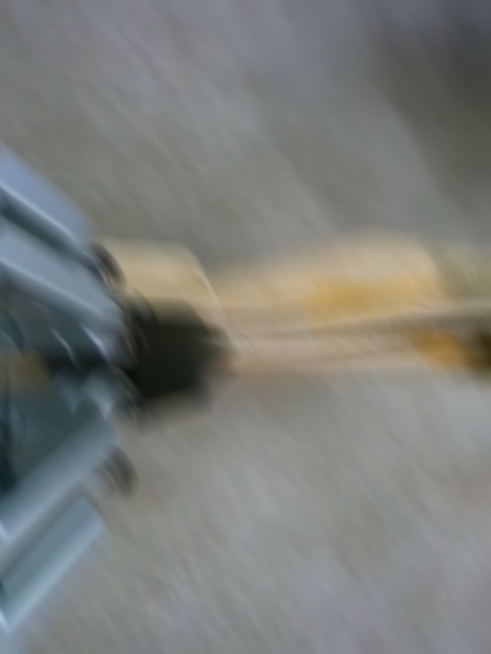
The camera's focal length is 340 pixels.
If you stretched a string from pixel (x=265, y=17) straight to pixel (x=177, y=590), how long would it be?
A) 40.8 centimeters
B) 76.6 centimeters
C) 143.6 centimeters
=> A
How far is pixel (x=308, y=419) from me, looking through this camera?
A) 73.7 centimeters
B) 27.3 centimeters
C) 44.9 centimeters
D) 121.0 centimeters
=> B
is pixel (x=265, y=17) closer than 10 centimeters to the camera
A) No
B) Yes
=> A
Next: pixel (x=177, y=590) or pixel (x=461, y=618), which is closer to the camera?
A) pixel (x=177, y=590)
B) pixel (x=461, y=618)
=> A
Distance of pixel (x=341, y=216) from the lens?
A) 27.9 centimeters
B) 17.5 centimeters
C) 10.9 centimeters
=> A
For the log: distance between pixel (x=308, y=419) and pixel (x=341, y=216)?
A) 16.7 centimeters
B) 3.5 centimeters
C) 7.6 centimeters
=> A
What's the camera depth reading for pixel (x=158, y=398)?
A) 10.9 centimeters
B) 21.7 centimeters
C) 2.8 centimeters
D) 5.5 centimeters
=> A
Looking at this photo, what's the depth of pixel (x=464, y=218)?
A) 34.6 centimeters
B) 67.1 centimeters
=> A
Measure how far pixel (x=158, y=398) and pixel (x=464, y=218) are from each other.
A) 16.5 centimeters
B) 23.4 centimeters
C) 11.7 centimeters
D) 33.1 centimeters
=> D
